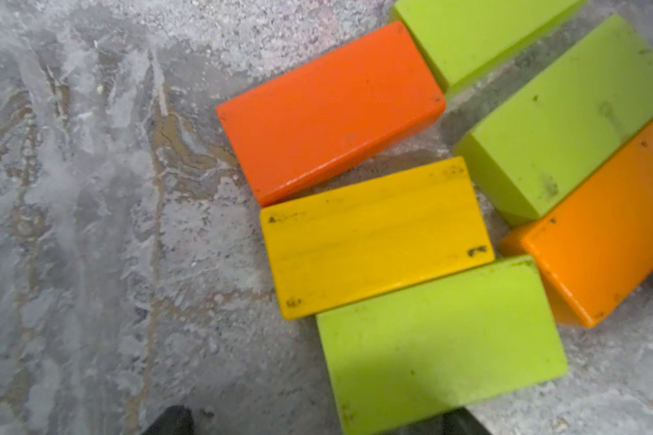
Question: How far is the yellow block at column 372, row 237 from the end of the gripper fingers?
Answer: Approximately 2.0 inches.

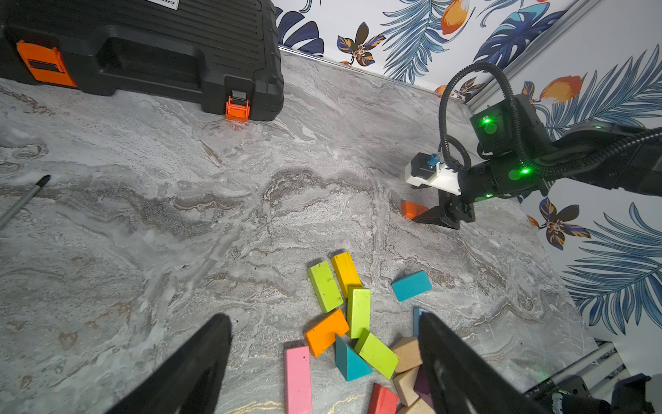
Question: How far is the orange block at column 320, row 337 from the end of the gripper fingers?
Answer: Approximately 9.5 inches.

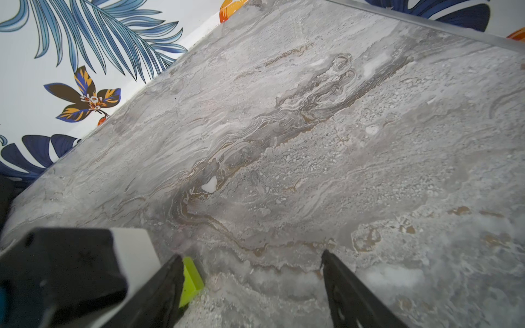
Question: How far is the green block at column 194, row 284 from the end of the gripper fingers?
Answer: Approximately 4.0 inches.

